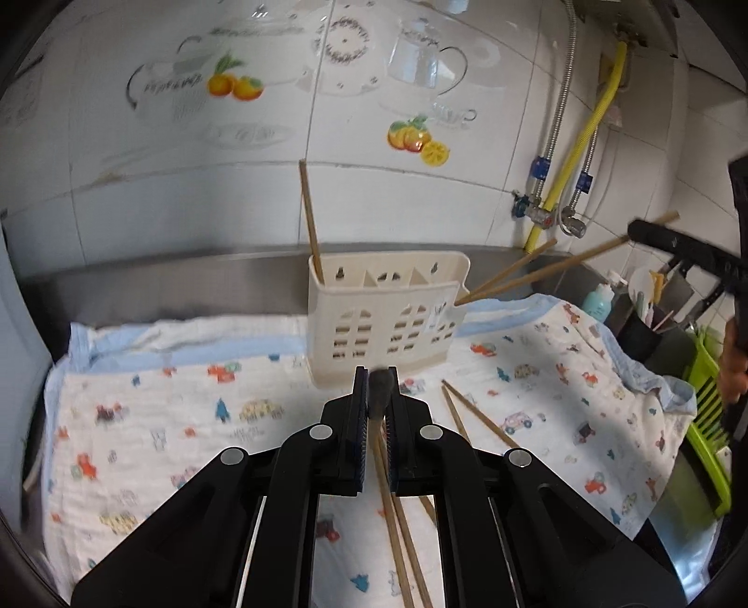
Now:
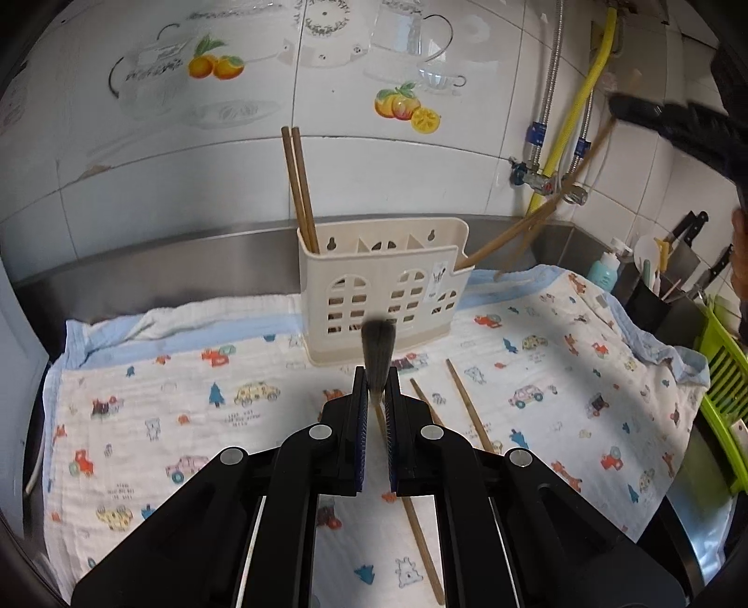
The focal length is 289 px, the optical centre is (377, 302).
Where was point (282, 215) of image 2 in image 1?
[291, 239]
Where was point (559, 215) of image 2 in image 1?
[558, 246]
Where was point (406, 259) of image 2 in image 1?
[410, 295]
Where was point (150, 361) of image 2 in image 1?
[156, 372]
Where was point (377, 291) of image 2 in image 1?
[382, 322]
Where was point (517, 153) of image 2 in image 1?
[521, 186]
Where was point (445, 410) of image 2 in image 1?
hidden
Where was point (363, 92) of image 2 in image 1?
[376, 123]
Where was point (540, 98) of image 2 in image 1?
[546, 133]
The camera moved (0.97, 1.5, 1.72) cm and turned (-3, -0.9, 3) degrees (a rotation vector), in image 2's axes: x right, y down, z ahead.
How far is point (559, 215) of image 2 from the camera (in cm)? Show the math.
In image 1: (558, 246)
Lens distortion: too large to triangulate
Depth ≈ 55.9 cm
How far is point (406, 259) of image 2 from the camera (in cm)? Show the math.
In image 1: (410, 295)
Lens distortion: small
With the camera's turn undone = (410, 295) rotated by (3, 0.9, -3) degrees = (414, 278)
Parallax in y = 278 - 259 = 19 px
Pixels from centre = 278 - 302 = -24 px
Depth = (focal length × move down - pixels from centre × move ahead) / parallax = (289 × 1.5 - (-24) × 1.72) / 19 = (433.5 - (-41.28)) / 19 = 474.78 / 19 = 25.0 cm
